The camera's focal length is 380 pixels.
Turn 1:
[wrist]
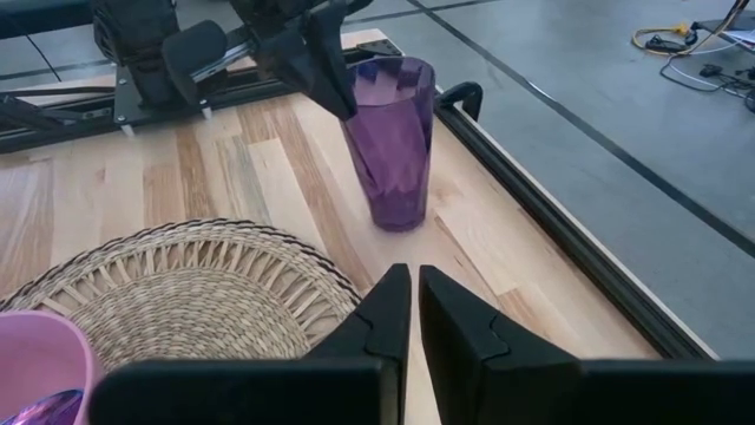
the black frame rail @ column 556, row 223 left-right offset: right 0.174m
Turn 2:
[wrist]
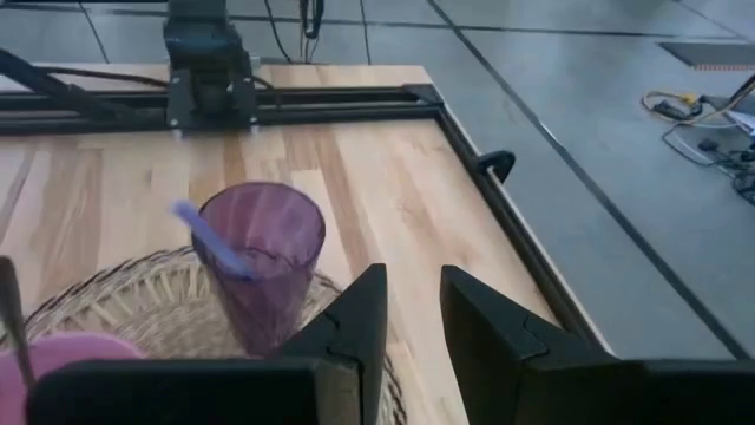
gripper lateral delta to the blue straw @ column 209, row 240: left 0.119m
